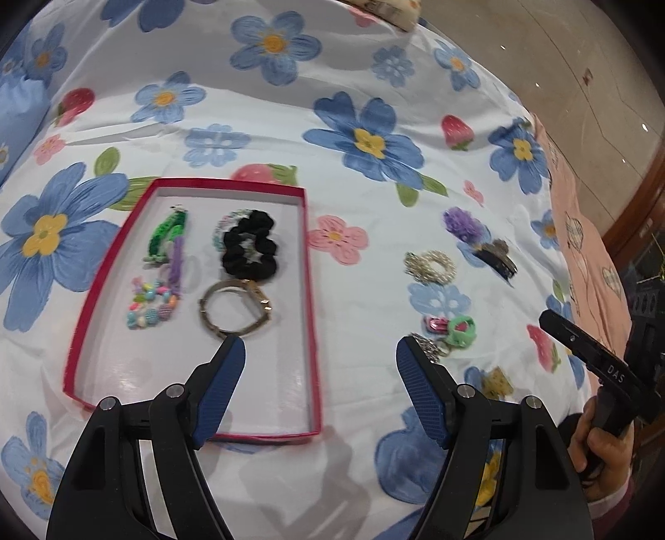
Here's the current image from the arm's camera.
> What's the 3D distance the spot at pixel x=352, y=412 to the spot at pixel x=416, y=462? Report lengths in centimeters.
7.1 centimeters
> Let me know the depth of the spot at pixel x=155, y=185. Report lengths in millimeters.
278 millimeters
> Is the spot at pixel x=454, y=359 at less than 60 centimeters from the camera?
yes
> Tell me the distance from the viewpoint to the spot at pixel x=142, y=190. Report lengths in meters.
0.276 meters
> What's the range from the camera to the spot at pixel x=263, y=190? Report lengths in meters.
0.320 meters
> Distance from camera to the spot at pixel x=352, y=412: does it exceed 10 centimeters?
yes
